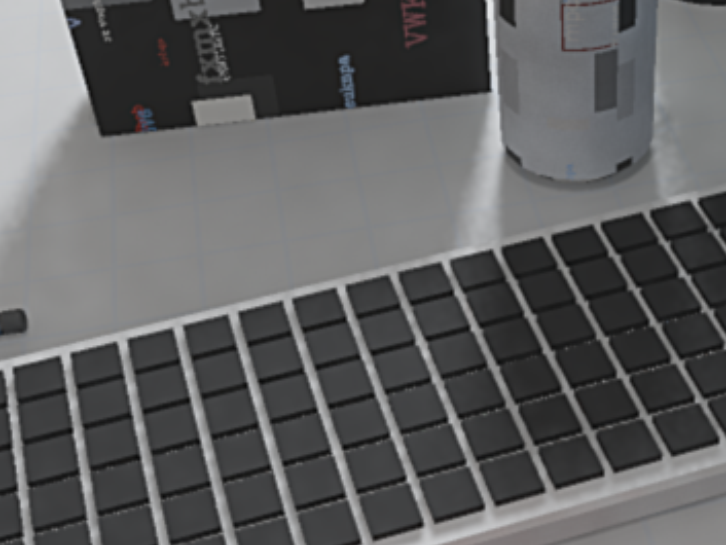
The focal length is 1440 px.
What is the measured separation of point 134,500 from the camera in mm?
439

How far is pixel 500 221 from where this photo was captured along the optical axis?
0.548 m

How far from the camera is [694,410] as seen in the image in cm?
44.0

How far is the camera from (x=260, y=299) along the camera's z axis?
1.665ft

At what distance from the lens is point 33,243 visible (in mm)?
567

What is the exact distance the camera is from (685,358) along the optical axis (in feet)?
1.514

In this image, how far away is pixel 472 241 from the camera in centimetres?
54.0
